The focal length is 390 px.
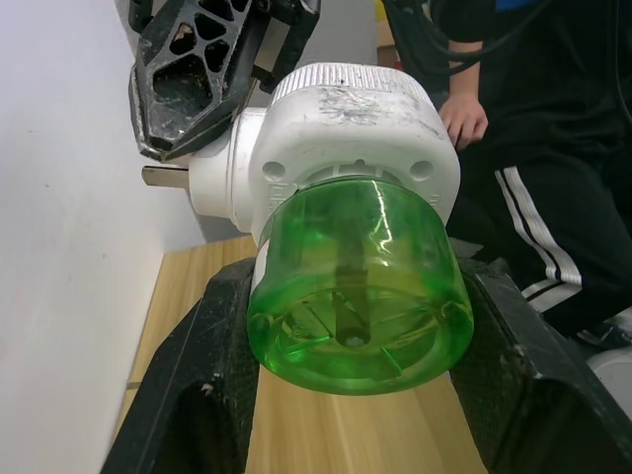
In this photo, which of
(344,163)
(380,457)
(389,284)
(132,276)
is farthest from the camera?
(132,276)

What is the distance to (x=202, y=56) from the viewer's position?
0.312 ft

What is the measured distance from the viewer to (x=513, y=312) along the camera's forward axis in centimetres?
6.7

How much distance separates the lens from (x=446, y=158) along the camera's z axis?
8.4 centimetres

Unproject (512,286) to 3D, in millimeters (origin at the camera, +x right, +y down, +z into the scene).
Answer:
(38, 10, 73)

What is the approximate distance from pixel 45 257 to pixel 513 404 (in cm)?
33.2

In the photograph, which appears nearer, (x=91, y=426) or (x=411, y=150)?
(x=411, y=150)

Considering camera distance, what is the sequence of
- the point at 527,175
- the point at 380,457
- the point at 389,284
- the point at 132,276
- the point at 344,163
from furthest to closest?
1. the point at 527,175
2. the point at 132,276
3. the point at 380,457
4. the point at 344,163
5. the point at 389,284

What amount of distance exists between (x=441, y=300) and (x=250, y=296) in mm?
34

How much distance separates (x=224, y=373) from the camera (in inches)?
2.36

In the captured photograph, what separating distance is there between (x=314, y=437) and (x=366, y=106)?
0.30 m

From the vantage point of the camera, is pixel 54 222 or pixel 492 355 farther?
pixel 54 222

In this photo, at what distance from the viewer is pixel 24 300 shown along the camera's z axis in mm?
264

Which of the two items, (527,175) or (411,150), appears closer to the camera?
(411,150)

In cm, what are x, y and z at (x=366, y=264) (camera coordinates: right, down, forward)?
(0.9, 0.5, 6.3)

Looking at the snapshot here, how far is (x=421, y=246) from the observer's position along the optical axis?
2.70 inches

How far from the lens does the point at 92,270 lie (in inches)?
14.00

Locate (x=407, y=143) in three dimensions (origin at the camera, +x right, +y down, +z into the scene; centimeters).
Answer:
(2.0, -1.9, 8.2)

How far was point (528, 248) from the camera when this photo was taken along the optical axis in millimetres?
761

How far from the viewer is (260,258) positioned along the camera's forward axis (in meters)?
0.08

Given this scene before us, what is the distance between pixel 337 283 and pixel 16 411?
0.27 meters

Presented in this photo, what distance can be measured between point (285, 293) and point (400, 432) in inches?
11.46

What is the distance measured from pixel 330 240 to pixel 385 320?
0.02 m
